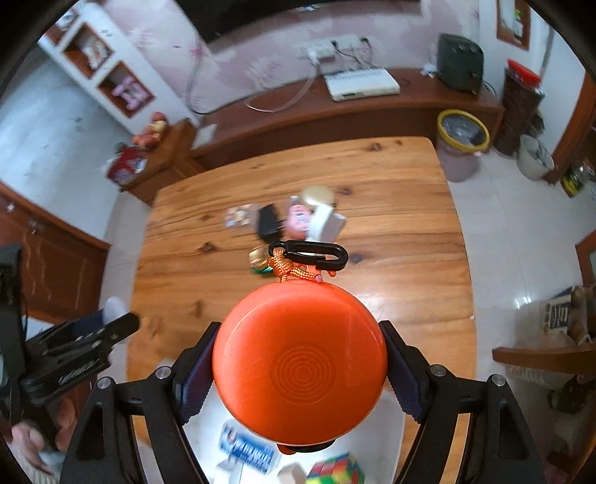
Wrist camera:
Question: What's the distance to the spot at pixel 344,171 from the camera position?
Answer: About 35.9 cm

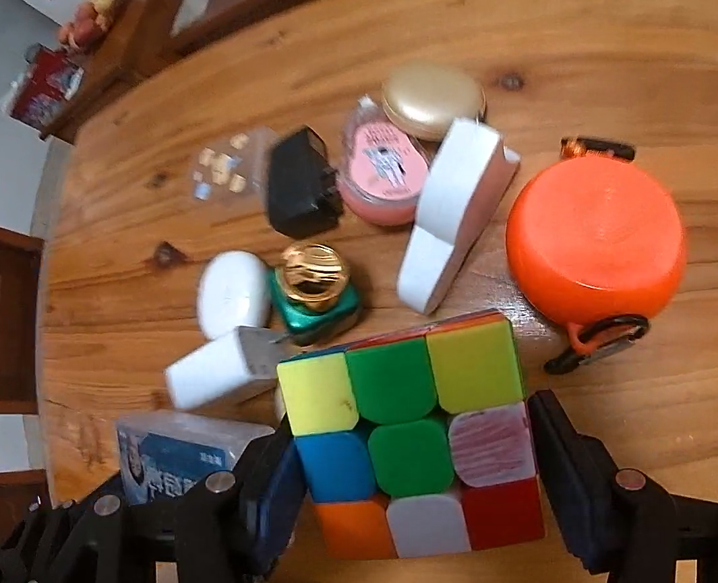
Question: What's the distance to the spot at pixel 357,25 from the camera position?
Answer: About 25.2 cm

